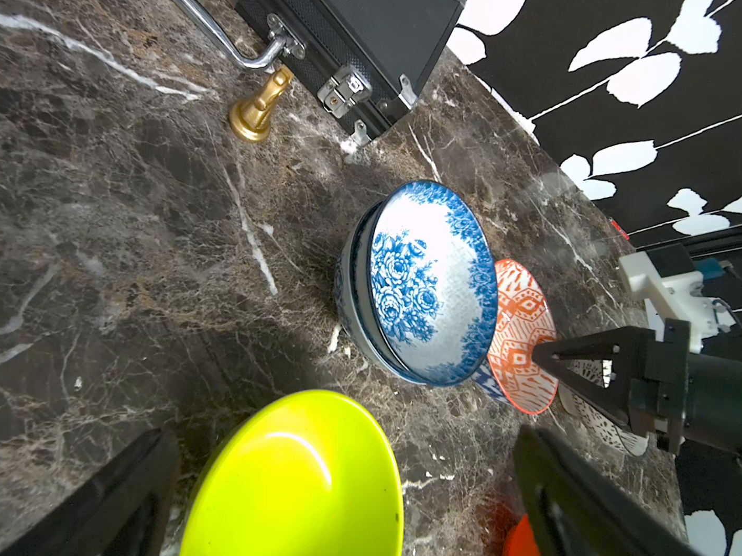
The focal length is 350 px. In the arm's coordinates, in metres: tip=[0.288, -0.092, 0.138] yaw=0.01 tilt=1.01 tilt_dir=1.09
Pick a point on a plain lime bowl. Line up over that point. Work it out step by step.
Plain lime bowl: at (297, 499)
Going straight down, the gripper lands at: (240, 425)
Error right in the picture ≈ 0.053 m
Error up in the picture ≈ -0.041 m
Picture right, in the arm's axes = (cos(yaw), sin(yaw)) = (cos(0.01), sin(0.01)) = (1.000, 0.010)
Picture up, in the arm's axes = (-sin(yaw), cos(yaw)) = (-0.010, 1.000)
Move = error right × picture right + error up × picture up = 0.053 × (1.000, 0.010) + (-0.041) × (-0.010, 1.000) = (0.053, -0.040) m
Goal = tip + move = (0.288, -0.092) + (0.053, -0.040) = (0.341, -0.132) m
Distance to move = √(0.053² + (-0.040)²) = 0.066 m
Lined up already (within 0.02 m)? 0.066 ≥ 0.02, so no
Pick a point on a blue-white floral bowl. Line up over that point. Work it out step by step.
Blue-white floral bowl: at (433, 281)
Going straight down, the gripper lands at: (240, 425)
Error right in the picture ≈ 0.147 m
Error up in the picture ≈ 0.086 m
Picture right, in the arm's axes = (cos(yaw), sin(yaw)) = (cos(0.01), sin(0.01)) = (1.000, 0.010)
Picture up, in the arm's axes = (-sin(yaw), cos(yaw)) = (-0.010, 1.000)
Move = error right × picture right + error up × picture up = 0.147 × (1.000, 0.010) + 0.086 × (-0.010, 1.000) = (0.146, 0.087) m
Goal = tip + move = (0.288, -0.092) + (0.146, 0.087) = (0.434, -0.005) m
Distance to move = √(0.146² + 0.087²) = 0.170 m
Lined up already (within 0.02 m)? 0.170 ≥ 0.02, so no
